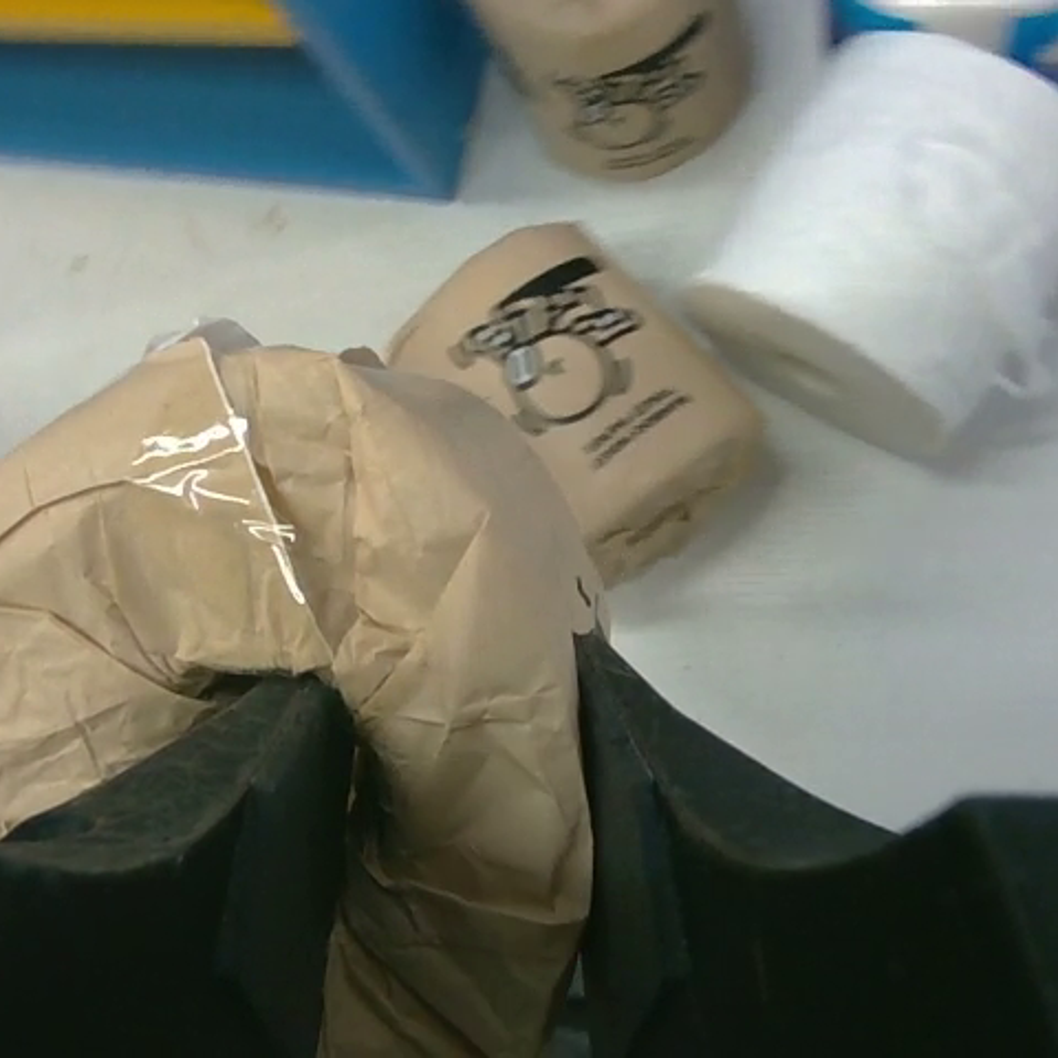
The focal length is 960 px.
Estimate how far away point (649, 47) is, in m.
0.35
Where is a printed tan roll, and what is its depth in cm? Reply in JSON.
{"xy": [627, 67], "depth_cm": 35.5}
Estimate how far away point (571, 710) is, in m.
0.11
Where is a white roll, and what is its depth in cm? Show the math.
Location: (873, 292)
Opposite edges: (776, 152), (1045, 320)
Apparent size = √((1045 - 776)² + (320 - 152)²) = 317 px
Actual size ≈ 10.3 cm
Distance from the camera = focal length × actual size / apparent size = 960 × 10.3 / 317 = 31.2 cm
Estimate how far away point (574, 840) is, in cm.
11.2
